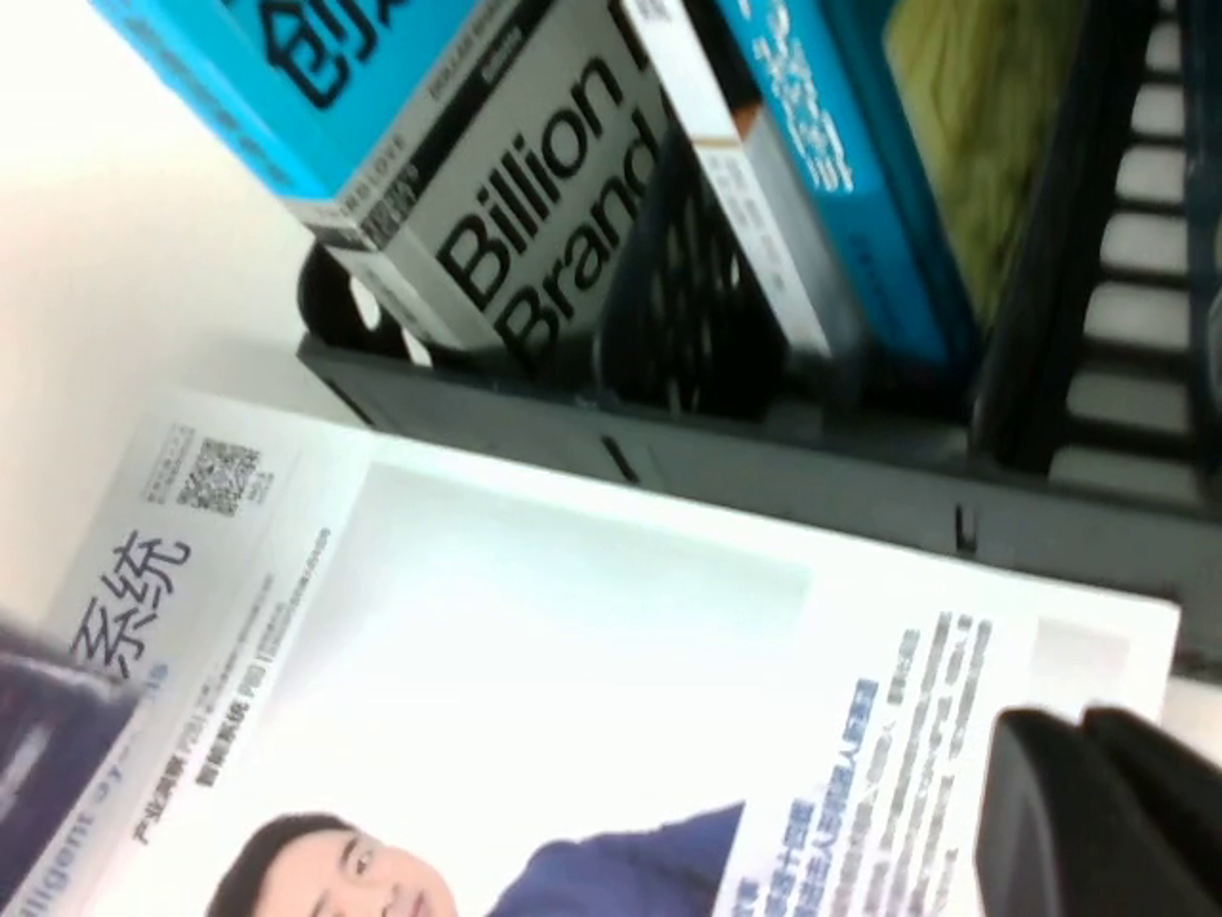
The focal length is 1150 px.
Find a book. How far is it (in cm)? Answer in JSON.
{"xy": [464, 660], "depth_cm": 29.3}
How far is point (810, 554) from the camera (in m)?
0.276
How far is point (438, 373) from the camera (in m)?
0.276
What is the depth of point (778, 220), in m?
0.270
